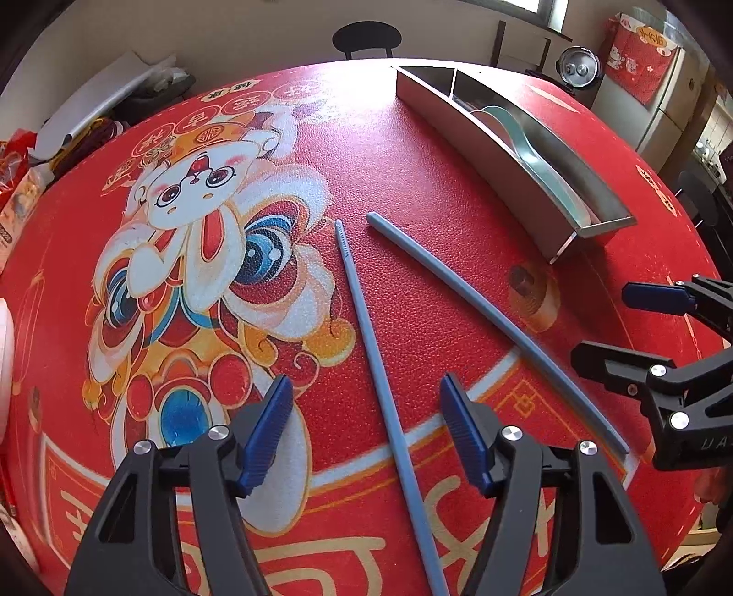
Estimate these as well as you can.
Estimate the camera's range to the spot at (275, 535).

9.3 centimetres

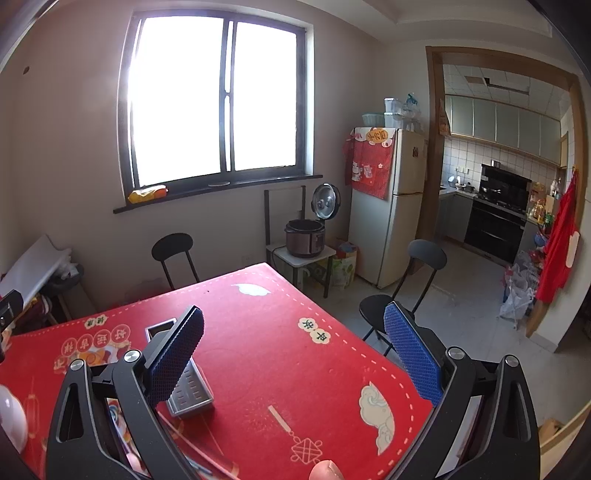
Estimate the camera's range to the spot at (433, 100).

140.8 centimetres

